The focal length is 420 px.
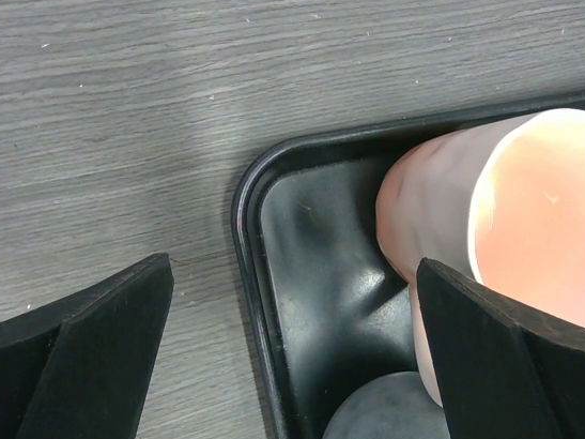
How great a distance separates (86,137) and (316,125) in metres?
0.11

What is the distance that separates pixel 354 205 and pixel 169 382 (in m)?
0.13

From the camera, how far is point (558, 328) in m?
0.08

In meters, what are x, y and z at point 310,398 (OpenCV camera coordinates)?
(0.010, 0.097, 0.226)

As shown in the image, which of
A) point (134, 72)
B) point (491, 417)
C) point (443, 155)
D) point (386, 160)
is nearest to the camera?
point (491, 417)

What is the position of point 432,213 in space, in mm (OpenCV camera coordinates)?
(55, -2, 162)

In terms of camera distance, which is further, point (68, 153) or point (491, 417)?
point (68, 153)

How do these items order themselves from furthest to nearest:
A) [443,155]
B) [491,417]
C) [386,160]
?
[386,160], [443,155], [491,417]

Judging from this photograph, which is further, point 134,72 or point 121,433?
point 134,72

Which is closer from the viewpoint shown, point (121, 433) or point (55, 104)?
point (121, 433)

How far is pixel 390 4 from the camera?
223 millimetres

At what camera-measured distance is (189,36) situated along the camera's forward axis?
200mm

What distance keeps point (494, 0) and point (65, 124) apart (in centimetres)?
24.1

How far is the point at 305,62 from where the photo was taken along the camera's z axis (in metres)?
0.21

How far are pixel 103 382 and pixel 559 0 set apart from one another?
0.31 m

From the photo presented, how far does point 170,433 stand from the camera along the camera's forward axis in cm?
21.1

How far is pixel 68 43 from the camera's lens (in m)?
0.19

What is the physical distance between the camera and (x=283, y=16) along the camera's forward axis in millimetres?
210

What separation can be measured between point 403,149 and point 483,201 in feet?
0.18

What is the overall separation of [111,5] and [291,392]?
0.21 metres

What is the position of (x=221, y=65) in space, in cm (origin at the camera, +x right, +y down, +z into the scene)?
(-3.4, -7.5, 20.4)

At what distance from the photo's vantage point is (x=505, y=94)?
0.24m

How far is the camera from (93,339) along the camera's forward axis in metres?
0.09
